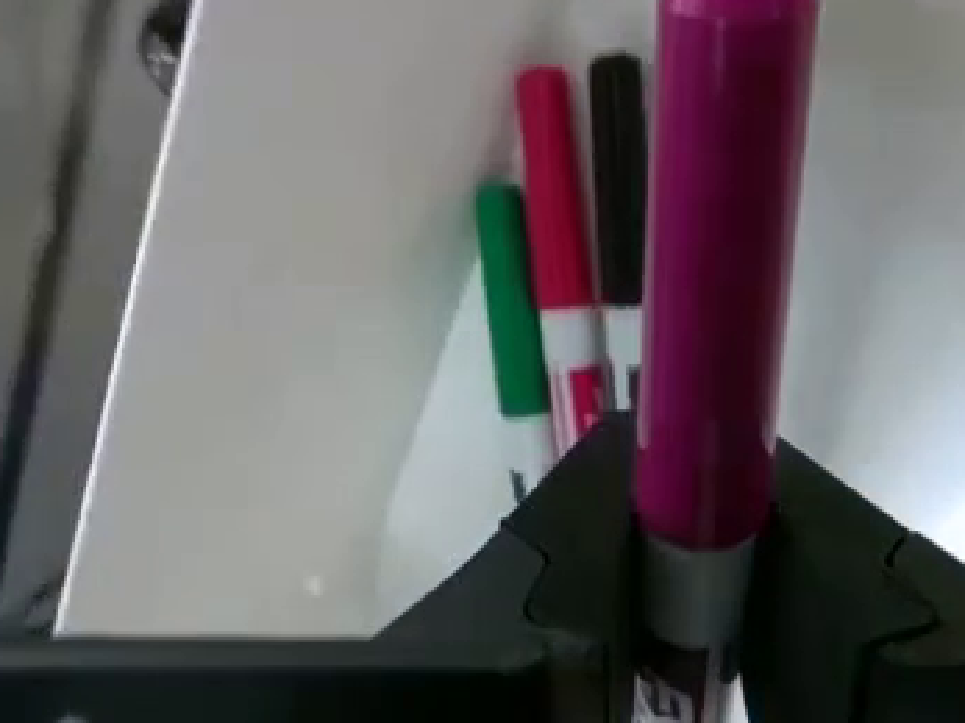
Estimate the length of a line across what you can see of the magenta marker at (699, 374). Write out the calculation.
Real span ≈ 1.0 cm
Endpoints: (645, 370), (778, 380)
Apparent span = √((778 − 645)² + (380 − 370)²) = 133 px
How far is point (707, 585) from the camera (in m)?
0.078
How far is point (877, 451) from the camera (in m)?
0.165
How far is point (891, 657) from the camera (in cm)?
5.7
